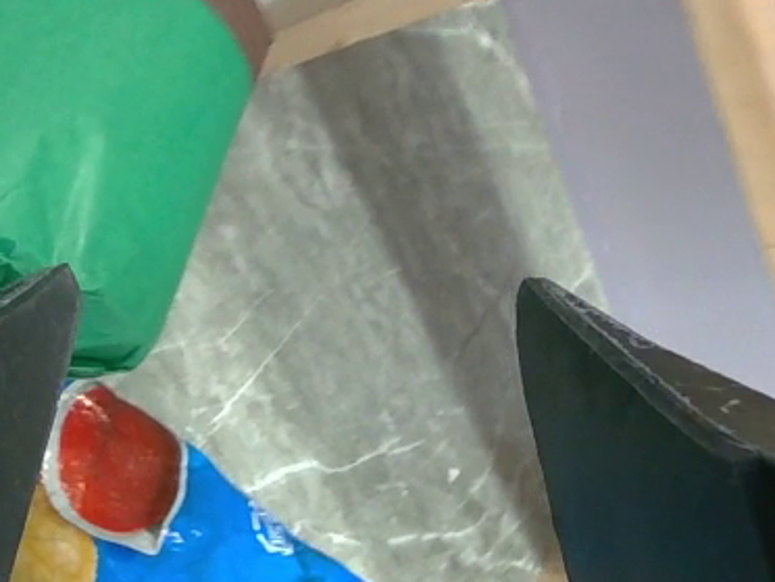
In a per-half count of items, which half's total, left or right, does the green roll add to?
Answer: left
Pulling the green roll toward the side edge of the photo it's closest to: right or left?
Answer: left
